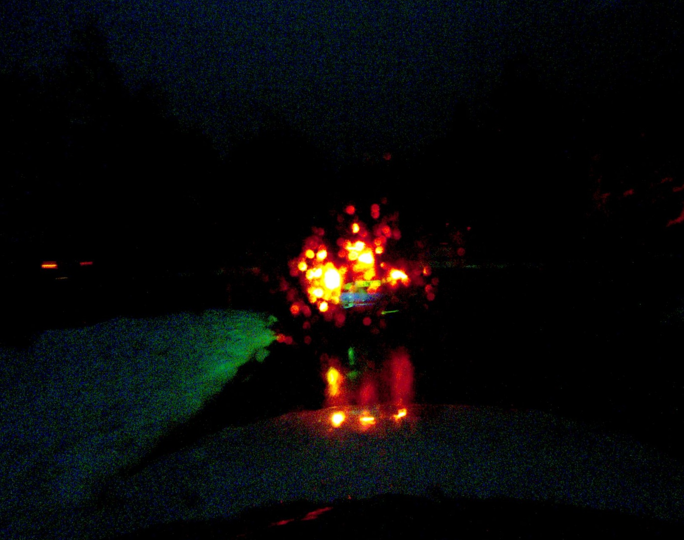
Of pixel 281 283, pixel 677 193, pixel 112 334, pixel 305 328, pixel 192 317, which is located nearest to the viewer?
pixel 112 334

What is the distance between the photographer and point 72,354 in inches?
230

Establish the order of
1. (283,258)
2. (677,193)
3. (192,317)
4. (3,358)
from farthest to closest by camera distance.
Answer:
1. (283,258)
2. (677,193)
3. (192,317)
4. (3,358)

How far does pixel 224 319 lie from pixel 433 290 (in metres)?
7.27

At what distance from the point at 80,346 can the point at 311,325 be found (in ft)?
11.7

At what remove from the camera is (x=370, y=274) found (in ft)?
25.9

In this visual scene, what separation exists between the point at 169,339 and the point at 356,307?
3.10 metres

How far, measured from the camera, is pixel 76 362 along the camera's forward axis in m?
5.51

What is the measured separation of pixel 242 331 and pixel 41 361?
2527 millimetres

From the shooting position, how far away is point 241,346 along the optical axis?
6.16 m

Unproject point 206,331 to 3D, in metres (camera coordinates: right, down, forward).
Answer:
(-2.20, 1.00, 7.34)

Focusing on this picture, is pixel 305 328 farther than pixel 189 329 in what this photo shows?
Yes

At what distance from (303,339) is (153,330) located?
2433 mm

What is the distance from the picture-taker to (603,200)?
36717 millimetres

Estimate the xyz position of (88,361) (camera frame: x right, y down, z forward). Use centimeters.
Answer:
(-297, 106, 549)

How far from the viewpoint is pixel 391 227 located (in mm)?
7713

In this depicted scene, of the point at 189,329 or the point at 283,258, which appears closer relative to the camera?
the point at 189,329

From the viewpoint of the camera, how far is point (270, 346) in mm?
6662

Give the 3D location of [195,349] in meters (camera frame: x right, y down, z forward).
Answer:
(-1.95, 1.06, 6.04)

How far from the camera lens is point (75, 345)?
6395 millimetres

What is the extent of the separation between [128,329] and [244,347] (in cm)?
256

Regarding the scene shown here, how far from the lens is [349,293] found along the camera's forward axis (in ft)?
26.1

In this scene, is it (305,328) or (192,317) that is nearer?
(305,328)
